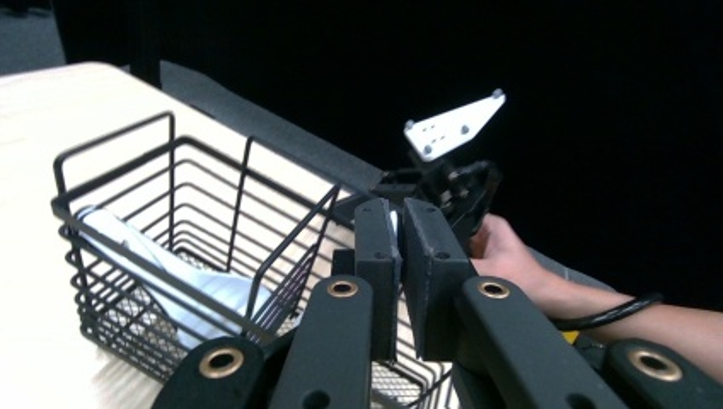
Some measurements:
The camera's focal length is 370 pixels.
the depth at pixel (9,237), in mm?

270 mm.

the depth at pixel (106,215), in mm?

169 mm.

the depth at pixel (273,220), in mm?

369 mm.

the depth at pixel (99,142), in mm?

162 mm.

the depth at pixel (338,217), in mm?

361 mm.

the depth at pixel (480,179), in mm?

285 mm.

